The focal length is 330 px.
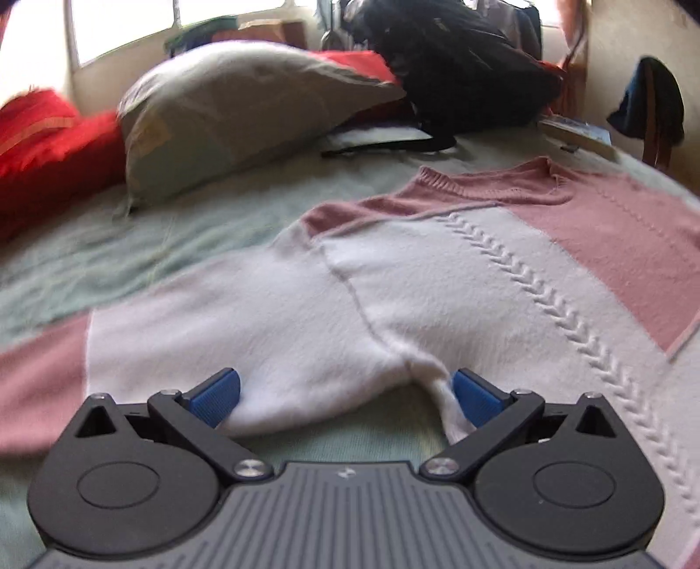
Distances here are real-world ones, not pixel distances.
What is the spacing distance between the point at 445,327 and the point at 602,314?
10.9 centimetres

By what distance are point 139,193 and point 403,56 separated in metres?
0.47

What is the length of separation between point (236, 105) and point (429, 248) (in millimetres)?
356

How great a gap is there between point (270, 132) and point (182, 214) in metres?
0.18

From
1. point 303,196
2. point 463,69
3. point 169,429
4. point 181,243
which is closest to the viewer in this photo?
point 169,429

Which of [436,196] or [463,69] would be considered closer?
[436,196]

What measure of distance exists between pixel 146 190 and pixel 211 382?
1.201 ft

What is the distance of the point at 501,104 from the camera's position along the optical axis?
45.2 centimetres

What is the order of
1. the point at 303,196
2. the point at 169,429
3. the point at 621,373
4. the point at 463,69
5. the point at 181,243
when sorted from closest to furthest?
the point at 169,429 < the point at 621,373 < the point at 181,243 < the point at 303,196 < the point at 463,69

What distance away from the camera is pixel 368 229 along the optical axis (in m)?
0.24

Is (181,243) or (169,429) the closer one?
(169,429)

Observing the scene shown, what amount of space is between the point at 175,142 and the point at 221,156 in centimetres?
7.2

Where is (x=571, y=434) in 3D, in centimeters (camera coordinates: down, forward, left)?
(3.5, 6.2, -5.6)

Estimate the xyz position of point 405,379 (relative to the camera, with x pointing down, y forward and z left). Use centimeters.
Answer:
(3.6, 13.5, -2.5)

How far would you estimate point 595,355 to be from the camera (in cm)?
13.7

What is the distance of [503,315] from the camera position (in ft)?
0.54

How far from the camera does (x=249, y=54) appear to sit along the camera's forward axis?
0.43 meters

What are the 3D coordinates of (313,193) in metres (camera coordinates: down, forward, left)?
(-0.106, 0.326, 0.035)

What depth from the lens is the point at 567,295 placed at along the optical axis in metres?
0.17

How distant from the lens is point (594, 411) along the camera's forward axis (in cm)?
7.2

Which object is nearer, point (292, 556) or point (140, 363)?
point (292, 556)

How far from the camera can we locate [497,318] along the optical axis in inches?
6.39

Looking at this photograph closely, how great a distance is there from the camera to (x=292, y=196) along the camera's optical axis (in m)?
0.32
